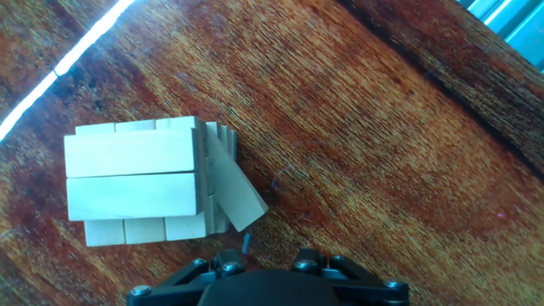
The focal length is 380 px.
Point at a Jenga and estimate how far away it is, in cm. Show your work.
Location: (136, 184)
Edge pixels: (67, 188), (241, 173)
Apparent size = √((241 − 67)² + (188 − 173)²) = 175 px
Actual size ≈ 10.8 cm
Depth = focal length × actual size ÷ apparent size = 380 × 10.8 ÷ 175 = 23.5 cm
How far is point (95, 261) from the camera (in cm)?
33.3
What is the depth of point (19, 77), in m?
0.337
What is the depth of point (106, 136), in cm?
22.8
